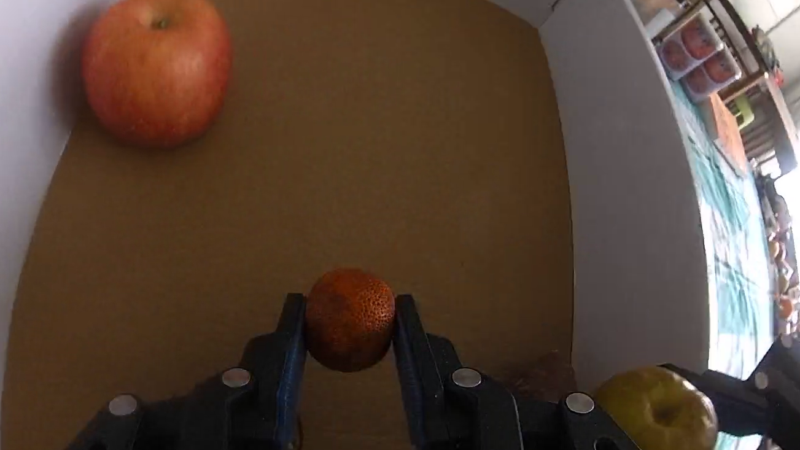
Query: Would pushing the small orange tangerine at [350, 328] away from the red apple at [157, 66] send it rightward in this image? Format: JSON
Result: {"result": "yes"}
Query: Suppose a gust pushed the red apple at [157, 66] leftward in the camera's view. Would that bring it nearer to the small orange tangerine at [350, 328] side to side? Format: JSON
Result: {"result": "no"}
